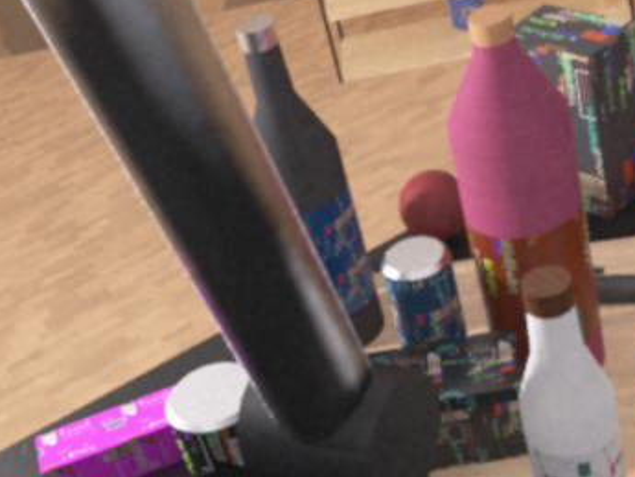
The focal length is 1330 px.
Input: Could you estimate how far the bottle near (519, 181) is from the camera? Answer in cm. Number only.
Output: 93.1
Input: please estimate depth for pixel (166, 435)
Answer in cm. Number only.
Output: 106.8
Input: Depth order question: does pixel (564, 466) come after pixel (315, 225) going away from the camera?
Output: nope
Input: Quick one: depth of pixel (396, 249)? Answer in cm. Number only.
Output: 102.1
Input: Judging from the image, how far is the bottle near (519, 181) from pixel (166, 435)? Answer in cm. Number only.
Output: 35.7
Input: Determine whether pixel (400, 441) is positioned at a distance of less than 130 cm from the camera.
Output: yep
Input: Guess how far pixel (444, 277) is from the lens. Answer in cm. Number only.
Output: 100.0
